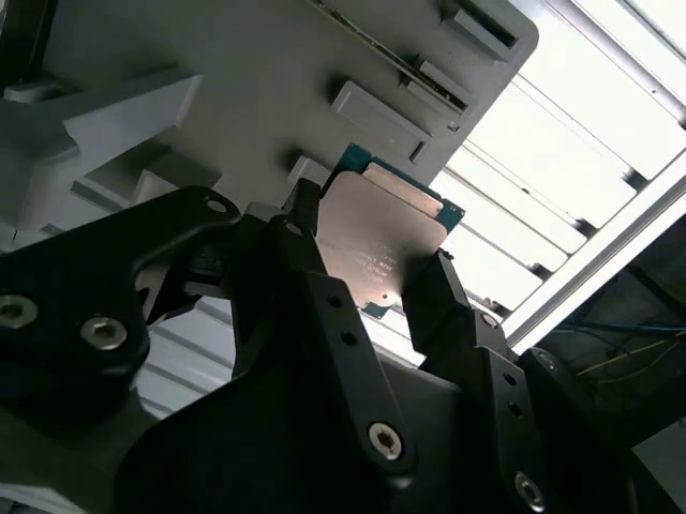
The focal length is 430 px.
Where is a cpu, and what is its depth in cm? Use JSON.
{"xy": [391, 229], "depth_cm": 13.8}
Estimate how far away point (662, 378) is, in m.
1.42
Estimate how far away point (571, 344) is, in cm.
133.5
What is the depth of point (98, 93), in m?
0.15
